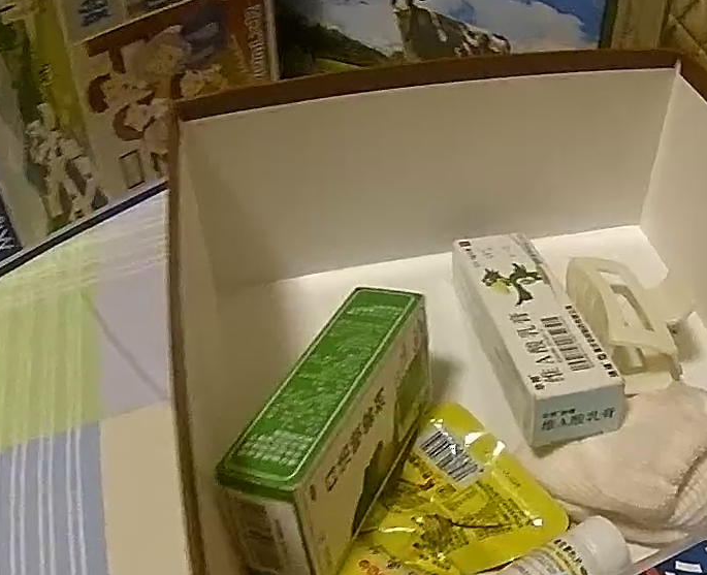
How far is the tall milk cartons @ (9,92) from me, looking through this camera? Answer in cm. 37.0cm
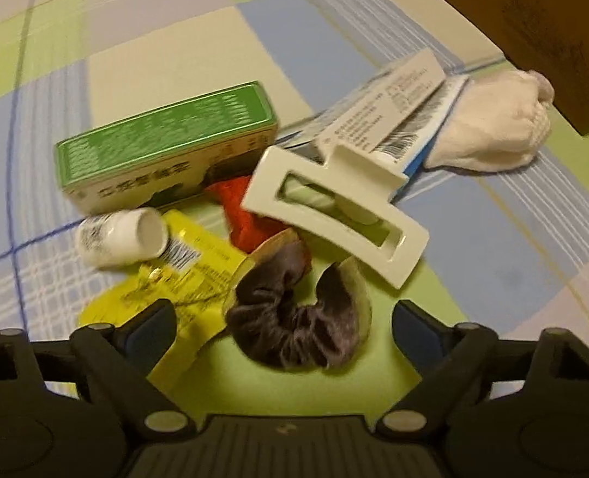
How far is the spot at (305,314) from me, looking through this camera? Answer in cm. 17.1cm
